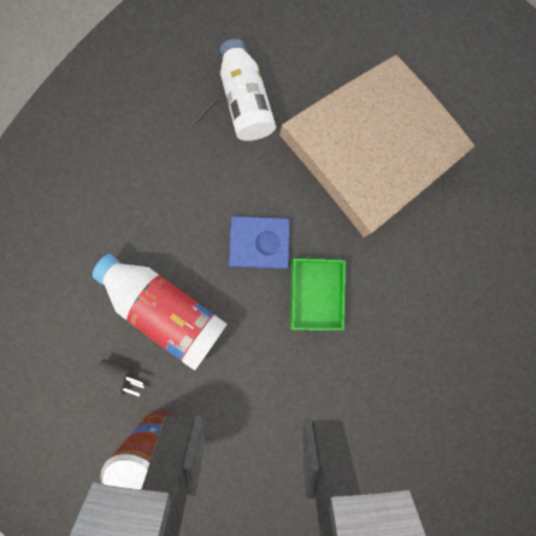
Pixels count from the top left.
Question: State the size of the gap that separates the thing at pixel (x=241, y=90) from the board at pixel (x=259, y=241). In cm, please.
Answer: 8.9 cm.

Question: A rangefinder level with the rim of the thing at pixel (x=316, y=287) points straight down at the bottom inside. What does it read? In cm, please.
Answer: 1.5 cm.

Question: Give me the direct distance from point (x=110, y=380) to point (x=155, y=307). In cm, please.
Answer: 9.9 cm.

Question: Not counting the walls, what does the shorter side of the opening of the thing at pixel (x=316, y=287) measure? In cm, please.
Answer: 5.1 cm.

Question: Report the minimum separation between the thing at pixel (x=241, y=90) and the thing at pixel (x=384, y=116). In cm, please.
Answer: 0.7 cm.

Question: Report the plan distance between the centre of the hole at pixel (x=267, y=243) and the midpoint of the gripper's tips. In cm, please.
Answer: 10.6 cm.

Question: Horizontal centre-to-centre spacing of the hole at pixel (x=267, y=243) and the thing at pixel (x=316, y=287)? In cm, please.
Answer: 7.6 cm.

